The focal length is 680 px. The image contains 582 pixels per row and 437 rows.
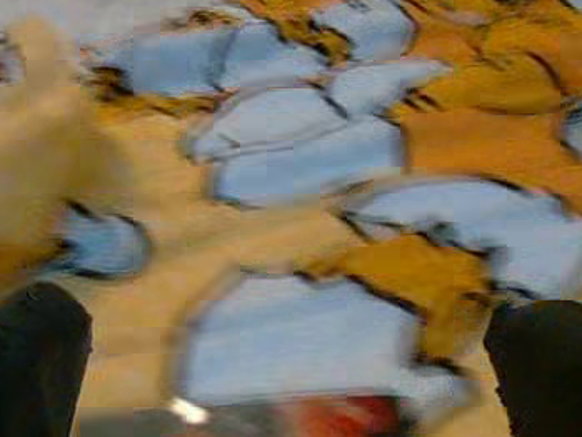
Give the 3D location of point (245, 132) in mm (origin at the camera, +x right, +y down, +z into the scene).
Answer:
(-33, -60, 491)

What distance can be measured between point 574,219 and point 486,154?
8.6 centimetres

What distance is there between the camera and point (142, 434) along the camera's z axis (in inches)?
10.55

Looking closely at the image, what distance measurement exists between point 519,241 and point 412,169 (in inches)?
3.81

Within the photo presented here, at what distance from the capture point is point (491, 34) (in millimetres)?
652

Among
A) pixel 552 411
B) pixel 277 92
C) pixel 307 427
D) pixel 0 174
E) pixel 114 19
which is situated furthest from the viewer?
pixel 114 19

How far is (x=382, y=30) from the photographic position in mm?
661

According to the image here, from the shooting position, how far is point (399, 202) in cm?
40.3

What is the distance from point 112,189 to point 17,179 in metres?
0.10

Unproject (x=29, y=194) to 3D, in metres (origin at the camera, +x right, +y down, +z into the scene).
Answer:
(-0.130, -0.012, 0.331)

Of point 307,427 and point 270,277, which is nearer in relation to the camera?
point 307,427

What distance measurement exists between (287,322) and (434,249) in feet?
0.30

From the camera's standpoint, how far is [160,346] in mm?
313

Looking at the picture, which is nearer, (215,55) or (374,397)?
(374,397)

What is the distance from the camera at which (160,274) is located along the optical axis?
358 millimetres

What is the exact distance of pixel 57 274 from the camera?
35.7 centimetres

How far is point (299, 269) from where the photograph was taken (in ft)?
1.16

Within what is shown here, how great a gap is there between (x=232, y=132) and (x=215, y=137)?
0.50 inches

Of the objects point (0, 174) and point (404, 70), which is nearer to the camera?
point (0, 174)

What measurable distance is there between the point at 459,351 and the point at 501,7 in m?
0.50

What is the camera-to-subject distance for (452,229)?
0.38 m

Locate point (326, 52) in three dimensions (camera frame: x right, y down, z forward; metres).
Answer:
(0.030, -0.147, 0.623)

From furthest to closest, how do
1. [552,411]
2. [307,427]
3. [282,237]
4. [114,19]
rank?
[114,19] > [282,237] > [307,427] > [552,411]
